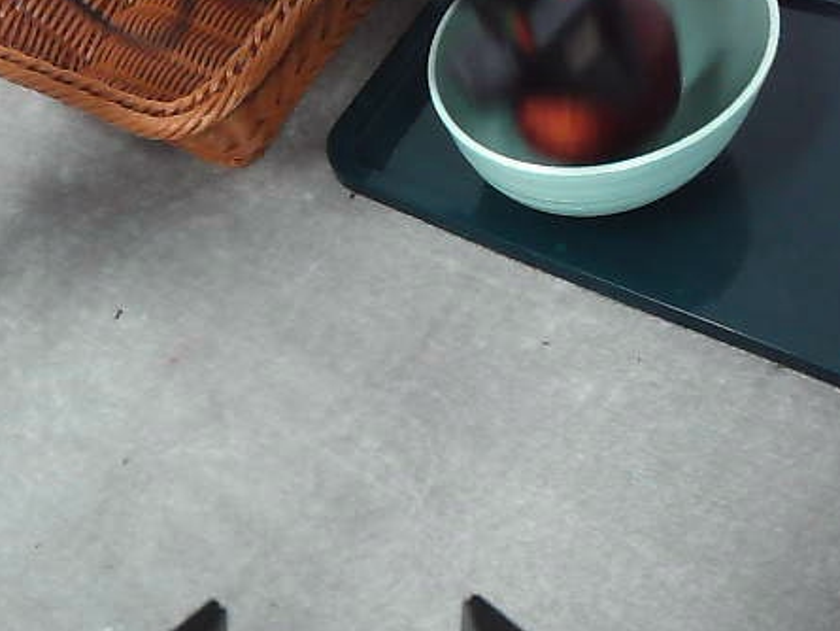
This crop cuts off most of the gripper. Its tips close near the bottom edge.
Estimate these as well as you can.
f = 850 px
Q1. In the gripper's own coordinates, how far up or down is the teal bowl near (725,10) from its approach axis?
A1. 9.9 centimeters up.

Q2. In the gripper's own coordinates, how far up or down is the dark tray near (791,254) from its approach axis?
A2. 1.7 centimeters up.

Q3. How far forward must the end effector still travel before its fingertips come level with the teal bowl?
A3. About 23.8 centimeters.

Q4. How far is the dark tray laterally from where the fingertips are?
A4. 16.3 centimeters to the right.

Q5. How far should I advance the hand so its fingertips are level with the dark tray?
A5. About 20.6 centimeters.

Q6. Whether the teal bowl is to the gripper's right.
A6. Yes.

